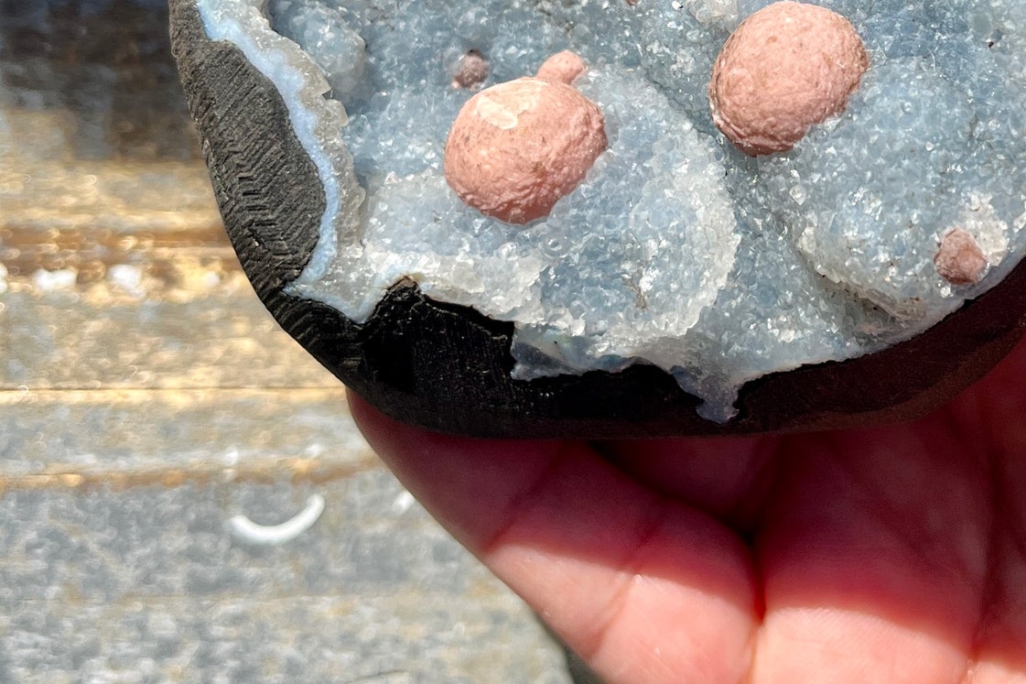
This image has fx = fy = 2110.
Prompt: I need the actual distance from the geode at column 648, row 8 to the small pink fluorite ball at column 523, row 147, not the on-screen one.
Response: 23 mm

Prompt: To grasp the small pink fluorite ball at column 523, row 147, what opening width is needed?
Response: 15 mm

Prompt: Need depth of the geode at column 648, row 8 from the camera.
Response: 207 mm

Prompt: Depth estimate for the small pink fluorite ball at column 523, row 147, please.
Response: 192 mm

